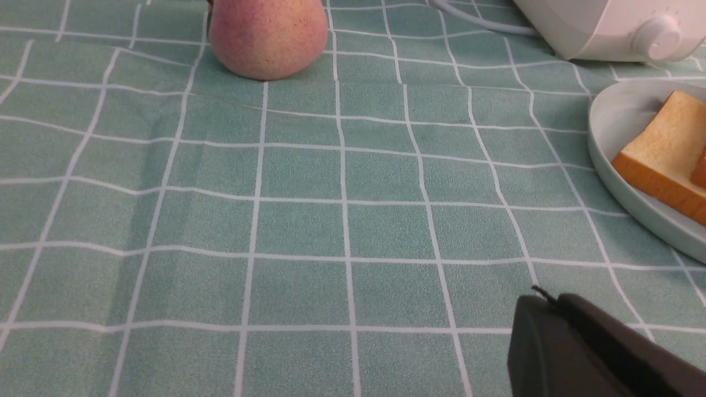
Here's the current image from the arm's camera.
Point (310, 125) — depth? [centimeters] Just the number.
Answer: 30.9
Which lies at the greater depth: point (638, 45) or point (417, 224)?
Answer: point (638, 45)
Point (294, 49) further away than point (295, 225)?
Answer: Yes.
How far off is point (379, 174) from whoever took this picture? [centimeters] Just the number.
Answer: 29.2
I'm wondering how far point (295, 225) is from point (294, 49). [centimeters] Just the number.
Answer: 12.3
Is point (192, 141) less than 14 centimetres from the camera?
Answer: No.
